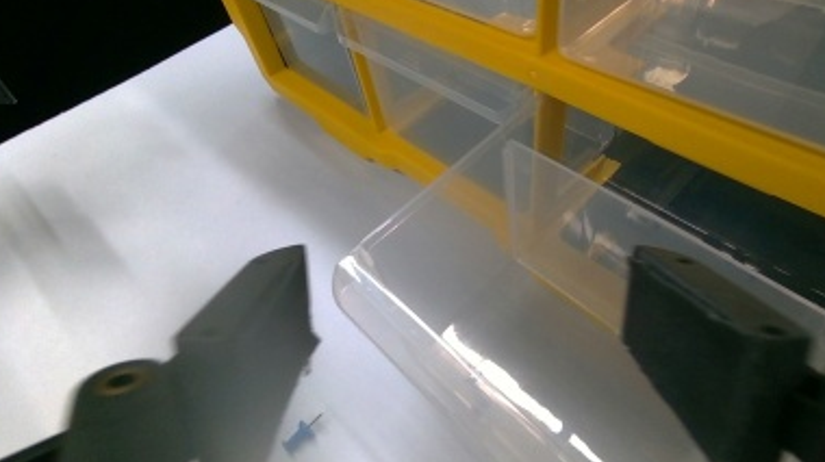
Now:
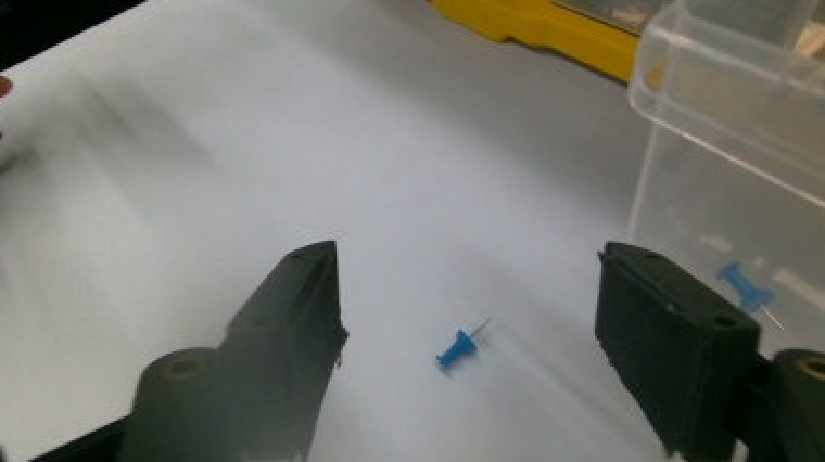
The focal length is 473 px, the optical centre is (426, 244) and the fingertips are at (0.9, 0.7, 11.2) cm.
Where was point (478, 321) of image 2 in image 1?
[316, 412]
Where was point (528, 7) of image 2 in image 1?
[382, 141]
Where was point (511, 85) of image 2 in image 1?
[371, 201]
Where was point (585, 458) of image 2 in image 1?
out of view
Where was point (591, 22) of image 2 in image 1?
[426, 158]
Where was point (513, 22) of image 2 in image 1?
[372, 151]
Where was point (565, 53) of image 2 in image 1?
[410, 177]
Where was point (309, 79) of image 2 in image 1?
[214, 190]
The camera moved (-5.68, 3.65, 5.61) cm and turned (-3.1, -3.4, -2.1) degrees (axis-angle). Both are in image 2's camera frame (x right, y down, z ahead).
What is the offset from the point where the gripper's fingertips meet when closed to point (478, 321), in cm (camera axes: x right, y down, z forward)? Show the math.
Match in image 1: (316, 412)
Lens distortion: small
Without the rotation = (316, 412) rotated by (3.1, 3.4, 2.1) degrees = (341, 378)
Disparity in x = 341 - 478 = -137 px
Pixels from centre = 341 - 426 = -85 px
Depth = (focal length * move right - pixels from centre * move ahead) / disparity = (473 * (-5.68) - (-85) * 5.61) / (-137) = (-2686.64 - (-476.85)) / (-137) = -2209.79 / (-137) = 16.1 cm
Right of the camera = (x - centre x) * depth / focal length = (478 - 426) * 16.1 / 473 = 1.8 cm
Down from the camera = (y - centre y) * depth / focal length = (321 - 244) * 16.1 / 473 = 2.6 cm
From the fingertips = (right, down, depth) - fingertips = (1.8, 2.6, 16.1) - (0.9, 0.7, 11.2) = (0.9, 1.9, 4.9) cm
Between the fingers? no
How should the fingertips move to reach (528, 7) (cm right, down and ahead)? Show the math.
Match in image 1: (382, 141)
Lens distortion: small
Without the rotation = (382, 141) rotated by (3.1, 3.4, 2.1) degrees = (414, 113)
Disparity in x = 414 - 528 = -114 px
Pixels from centre = 414 - 426 = -12 px
Depth = (focal length * move right - pixels from centre * move ahead) / disparity = (473 * (-5.68) - (-12) * 5.61) / (-114) = (-2686.64 - (-67.32)) / (-114) = -2619.32 / (-114) = 23.0 cm
Right of the camera = (x - centre x) * depth / focal length = (528 - 426) * 23.0 / 473 = 5.0 cm
Down from the camera = (y - centre y) * depth / focal length = (7 - 244) * 23.0 / 473 = -11.5 cm
From the fingertips = (right, down, depth) - fingertips = (5.0, -11.5, 23.0) - (0.9, 0.7, 11.2) = (4.1, -12.2, 11.8) cm
Between the fingers? no
